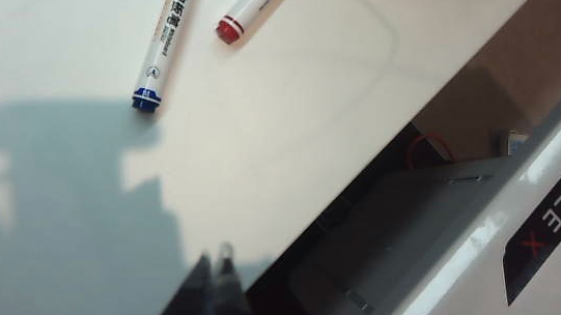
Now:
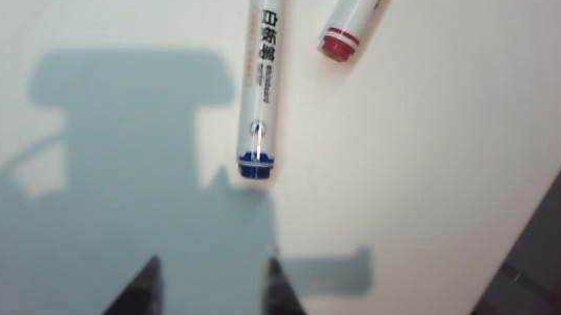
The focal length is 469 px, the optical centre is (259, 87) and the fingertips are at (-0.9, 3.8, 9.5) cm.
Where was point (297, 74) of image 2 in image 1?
[194, 44]
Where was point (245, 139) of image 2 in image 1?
[142, 79]
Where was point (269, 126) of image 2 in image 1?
[162, 73]
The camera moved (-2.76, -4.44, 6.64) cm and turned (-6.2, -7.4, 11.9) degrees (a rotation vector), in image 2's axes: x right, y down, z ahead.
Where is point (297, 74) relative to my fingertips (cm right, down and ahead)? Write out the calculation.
Same point in image 1: (194, 44)
Lens distortion: small
Without the rotation = (194, 44) rotated by (6.2, 7.4, -11.9) degrees = (241, 1)
Shift in y = 1 − 74 = -73 px
Pixels from centre = 1 − 87 = -86 px
Depth = (focal length × move down − pixels from centre × move ahead) ÷ shift = (469 × (-4.44) − (-86) × 6.64) ÷ (-73) = (-2082.36 − (-571.04)) ÷ (-73) = -1511.32 ÷ (-73) = 20.7 cm
Right of the camera = (x − centre x) × depth ÷ focal length = (297 − 259) × 20.7 ÷ 469 = 1.7 cm
Down from the camera = (y − centre y) × depth ÷ focal length = (74 − 87) × 20.7 ÷ 469 = -0.6 cm
Offset = (right, down, depth) − fingertips = (1.7, -0.6, 20.7) − (-0.9, 3.8, 9.5) = (2.6, -4.4, 11.2) cm
Between the fingers? no
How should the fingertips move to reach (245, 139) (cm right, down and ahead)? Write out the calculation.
Same point in image 1: (142, 79)
Lens distortion: small
Without the rotation = (142, 79) rotated by (6.2, 7.4, -11.9) degrees = (200, 47)
Shift in y = 47 − 139 = -92 px
Pixels from centre = 47 − 87 = -40 px
Depth = (focal length × move down − pixels from centre × move ahead) ÷ shift = (469 × (-4.44) − (-40) × 6.64) ÷ (-92) = (-2082.36 − (-265.6)) ÷ (-92) = -1816.76 ÷ (-92) = 19.7 cm
Right of the camera = (x − centre x) × depth ÷ focal length = (245 − 259) × 19.7 ÷ 469 = -0.6 cm
Down from the camera = (y − centre y) × depth ÷ focal length = (139 − 87) × 19.7 ÷ 469 = 2.2 cm
Offset = (right, down, depth) − fingertips = (-0.6, 2.2, 19.7) − (-0.9, 3.8, 9.5) = (0.3, -1.6, 10.2) cm
Between the fingers? no
